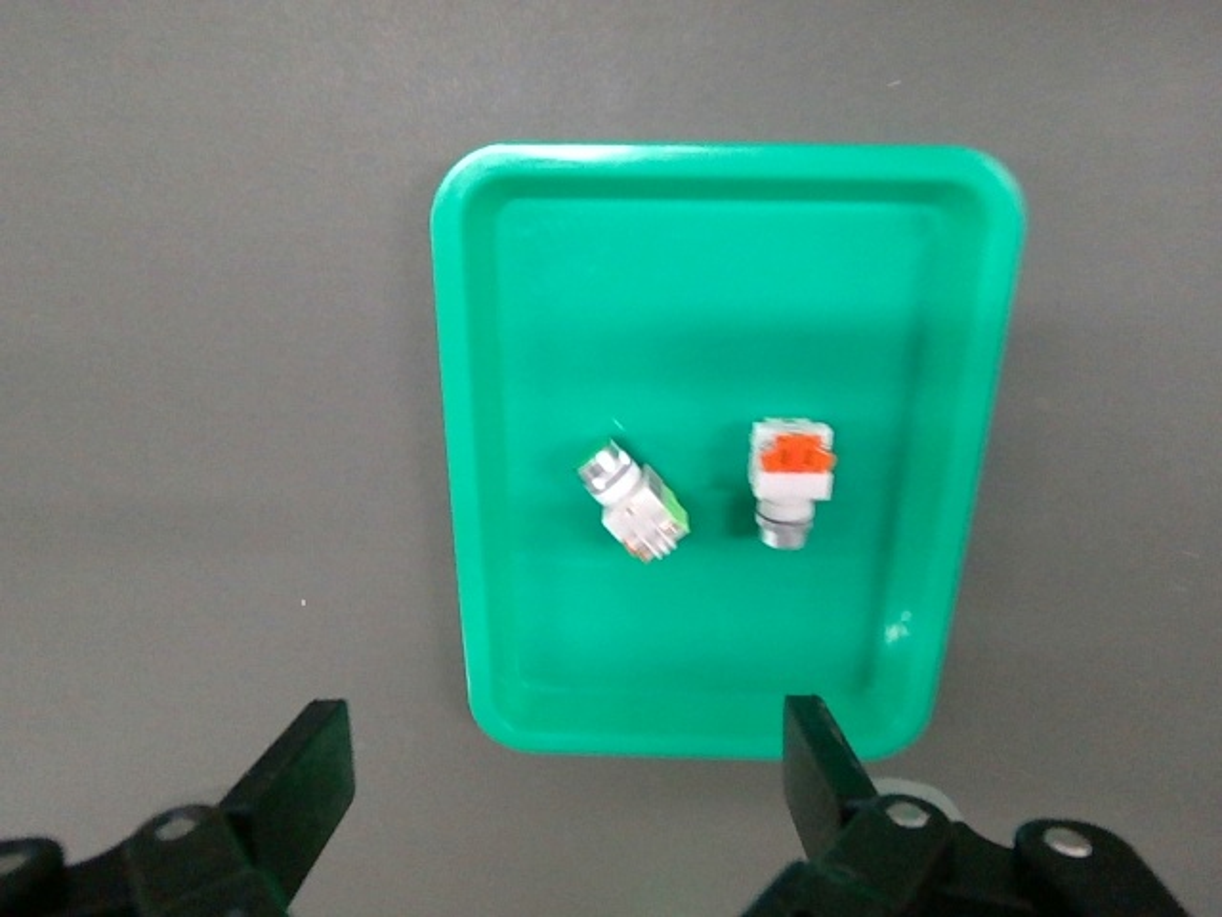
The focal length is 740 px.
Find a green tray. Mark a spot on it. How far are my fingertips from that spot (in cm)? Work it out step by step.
Where the fingertips would meet: at (570, 746), depth ≈ 16.4 cm
Green tray: at (659, 297), depth ≈ 36.7 cm
Ahead = object depth - fingertip depth = 36.7 - 16.4 = 20.3 cm
Right of the fingertips ≈ 3.2 cm
Down from the fingertips ≈ -14.6 cm
Straight-line distance = sqrt(ahead^2 + right^2 + down^2) = sqrt(20.3^2 + 3.2^2 + (-14.6)^2) = 25.2 cm
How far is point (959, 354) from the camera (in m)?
0.349
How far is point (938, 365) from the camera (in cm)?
36.3
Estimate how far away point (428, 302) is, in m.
0.372
